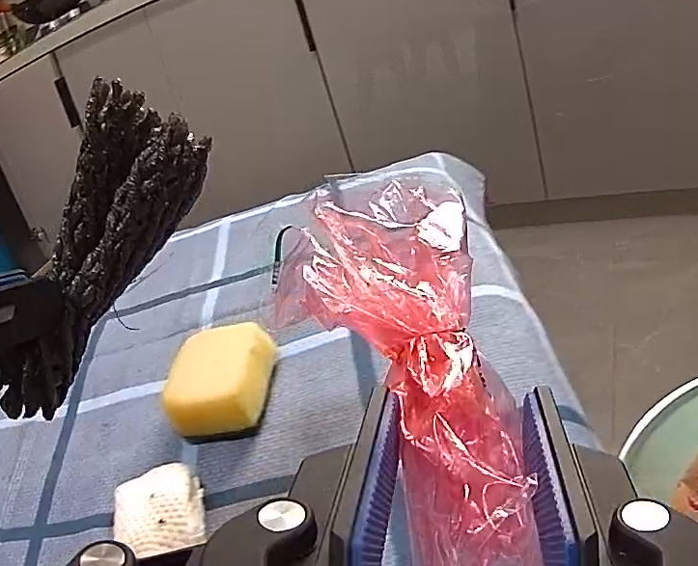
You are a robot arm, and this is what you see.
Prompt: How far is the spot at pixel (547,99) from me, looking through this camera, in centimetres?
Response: 108.8

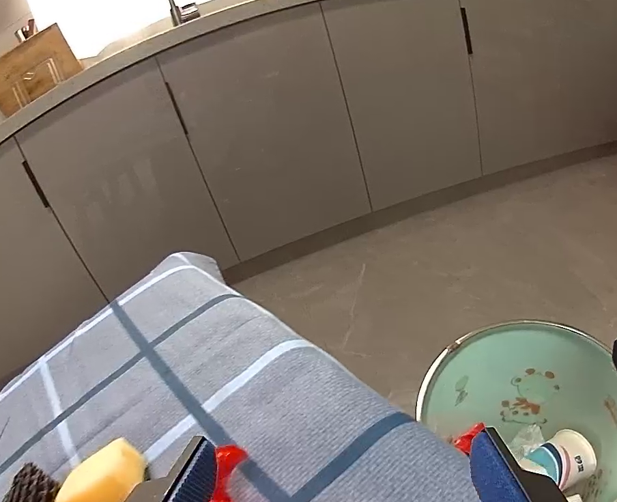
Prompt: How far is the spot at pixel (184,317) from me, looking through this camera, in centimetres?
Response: 36.8

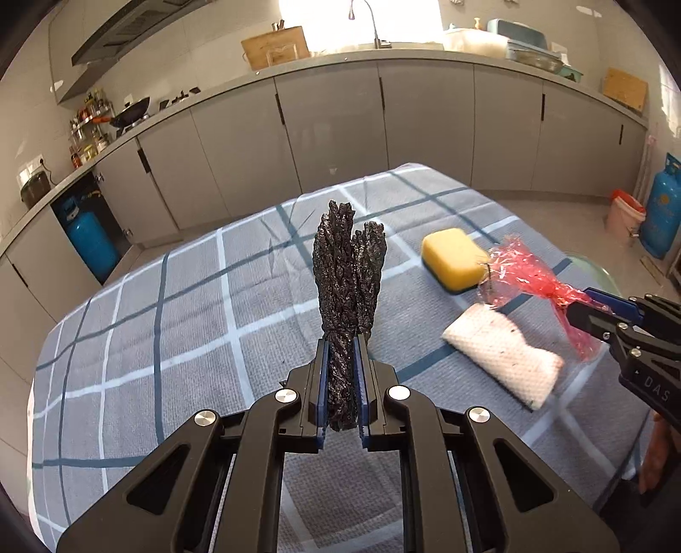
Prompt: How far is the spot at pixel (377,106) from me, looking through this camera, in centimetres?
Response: 90.7

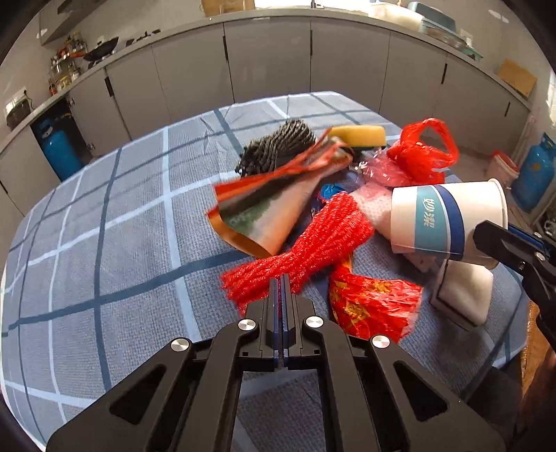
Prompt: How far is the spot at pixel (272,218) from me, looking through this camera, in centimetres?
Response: 16.0

